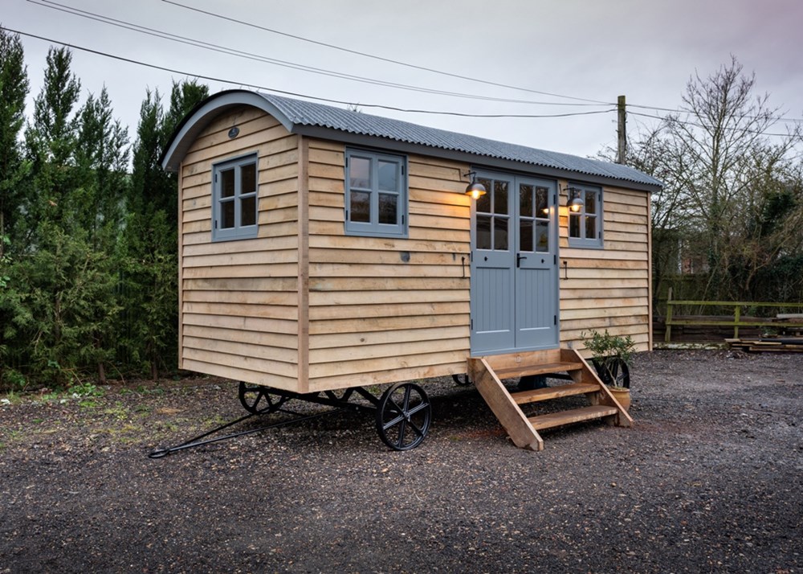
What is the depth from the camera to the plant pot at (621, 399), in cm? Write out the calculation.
Edge pixels: (609, 386), (628, 410)
Actual span across the line of sight ≈ 33.7 cm
Apparent span = sqrt((628 - 609)^2 + (410 - 386)^2) = 31 px
Focal length ≈ 610 px
Depth = focal length * actual span / apparent span = 610 * 33.7 / 31 = 663.1 cm
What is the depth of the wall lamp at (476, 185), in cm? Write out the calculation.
Edge pixels: (465, 174), (480, 198)
Actual span across the line of sight ≈ 27.5 cm
Apparent span = sqrt((480 - 465)^2 + (198 - 174)^2) = 28 px
Depth = focal length * actual span / apparent span = 610 * 27.5 / 28 = 599.1 cm
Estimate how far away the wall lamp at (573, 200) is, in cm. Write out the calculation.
Edge pixels: (572, 187), (572, 213)
Actual span across the line of sight ≈ 29.9 cm
Apparent span = 213 - 187 = 26 px
Depth = focal length * actual span / apparent span = 610 * 29.9 / 26 = 701.5 cm
